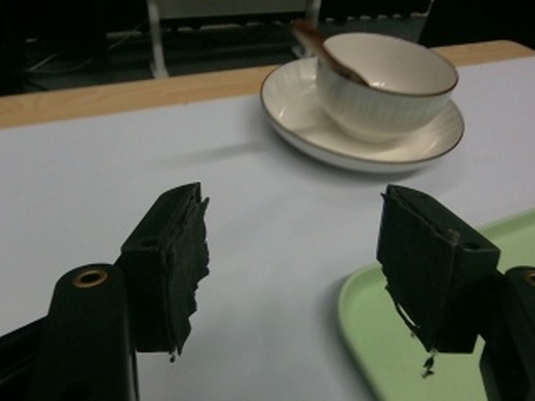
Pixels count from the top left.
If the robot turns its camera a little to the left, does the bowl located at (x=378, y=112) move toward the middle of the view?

No.

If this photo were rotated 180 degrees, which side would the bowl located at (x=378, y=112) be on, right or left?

Left.

